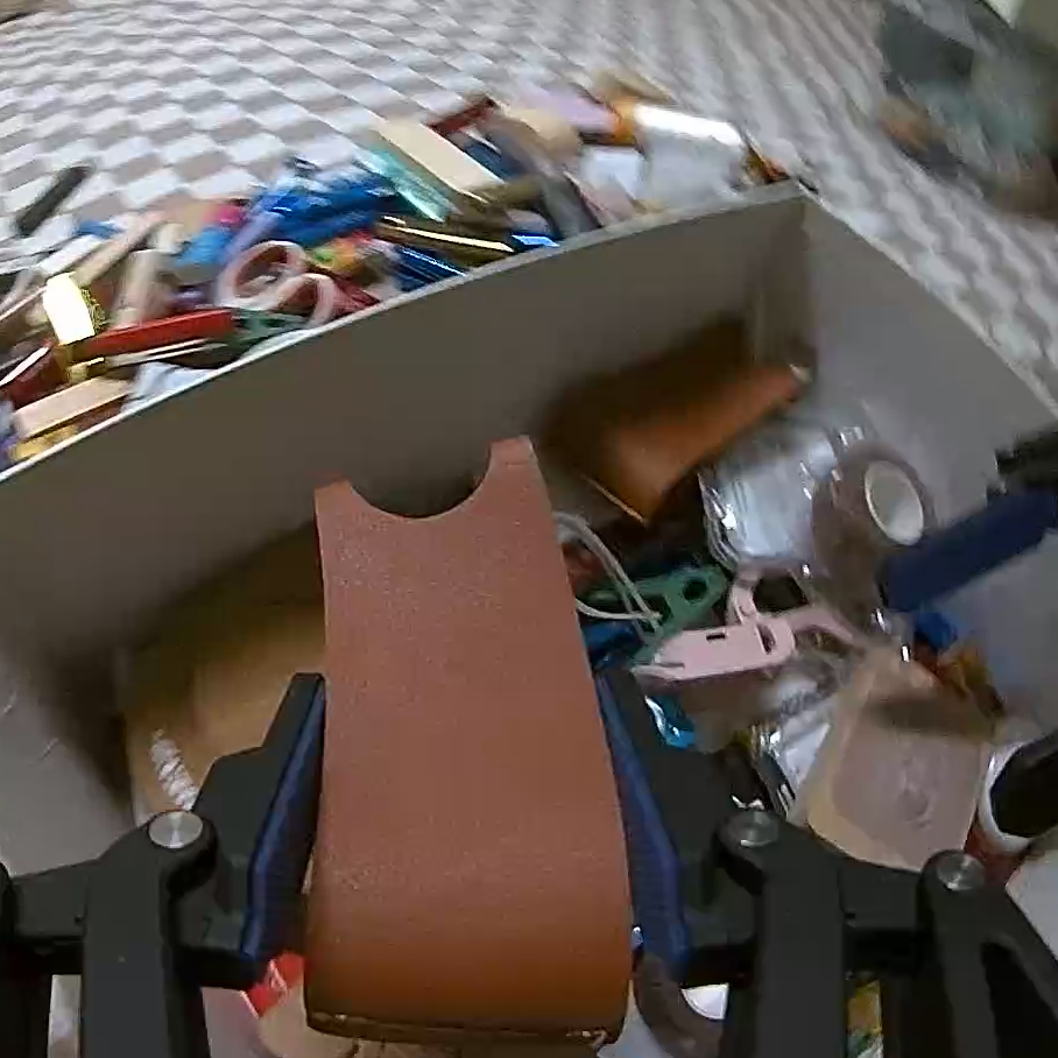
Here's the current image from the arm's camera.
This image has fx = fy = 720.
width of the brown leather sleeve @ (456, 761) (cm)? 4.1 cm
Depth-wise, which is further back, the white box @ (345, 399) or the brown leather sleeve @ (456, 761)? the white box
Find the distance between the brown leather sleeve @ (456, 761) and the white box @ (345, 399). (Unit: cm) 11.0 cm
